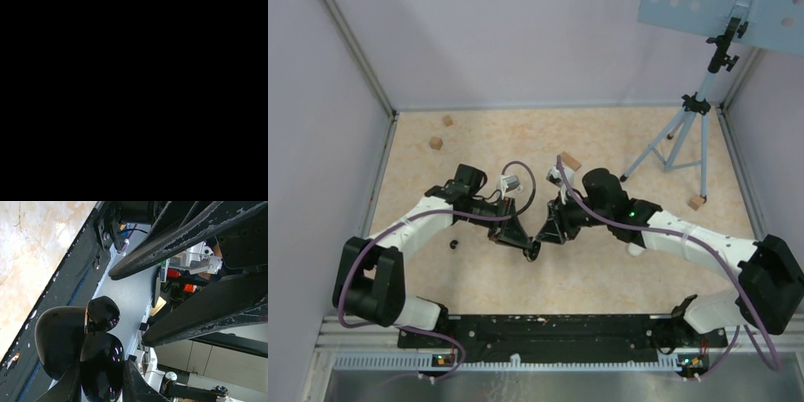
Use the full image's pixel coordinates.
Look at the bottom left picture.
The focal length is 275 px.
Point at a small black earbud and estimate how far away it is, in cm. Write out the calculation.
Location: (103, 312)
Opposite edges: (102, 296), (102, 331)
Apparent size = 331 - 296 = 35 px
True size: about 1.8 cm
Depth = focal length * true size / apparent size = 275 * 1.8 / 35 = 14.1 cm
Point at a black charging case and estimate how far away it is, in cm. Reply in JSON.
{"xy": [101, 373], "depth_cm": 12.8}
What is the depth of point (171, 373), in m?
1.115
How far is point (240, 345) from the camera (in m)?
4.434
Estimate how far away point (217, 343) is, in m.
4.560
